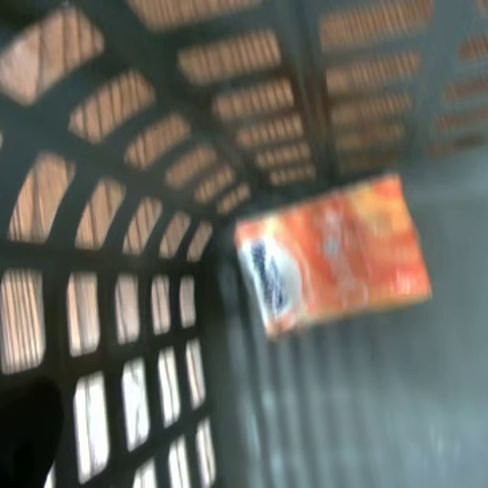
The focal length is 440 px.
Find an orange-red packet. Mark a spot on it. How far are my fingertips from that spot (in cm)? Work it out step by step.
Where the fingertips would meet: pixel (280, 401), depth ≈ 9.5 cm
Orange-red packet: pixel (330, 252), depth ≈ 18.4 cm
Ahead = object depth - fingertip depth = 18.4 - 9.5 = 8.9 cm
Right of the fingertips ≈ 2.0 cm
Down from the fingertips ≈ -3.1 cm
Distance = √(ahead² + right² + down²) = √(8.9² + 2.0² + (-3.1)²) = 9.6 cm
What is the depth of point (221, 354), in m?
0.235
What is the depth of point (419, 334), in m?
0.213
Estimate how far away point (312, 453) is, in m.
0.221
